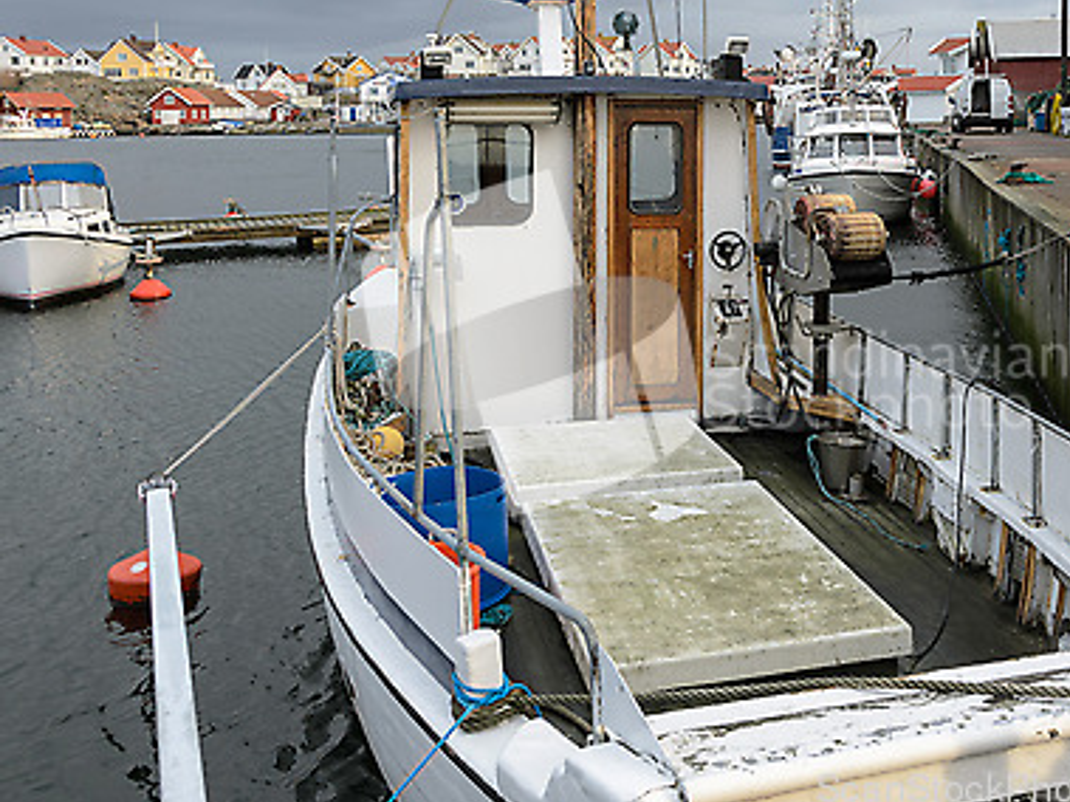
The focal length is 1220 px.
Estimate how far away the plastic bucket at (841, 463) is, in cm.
735.9
